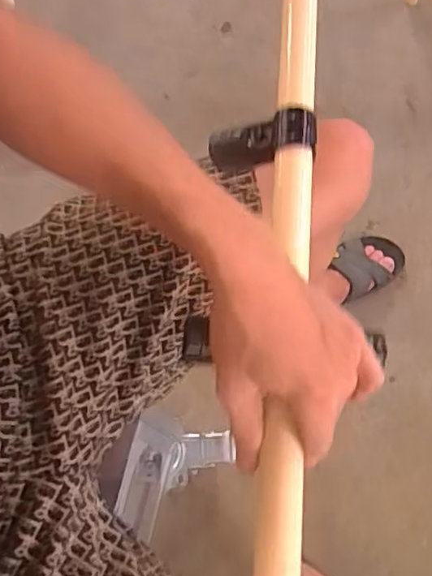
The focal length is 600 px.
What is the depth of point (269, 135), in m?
0.440
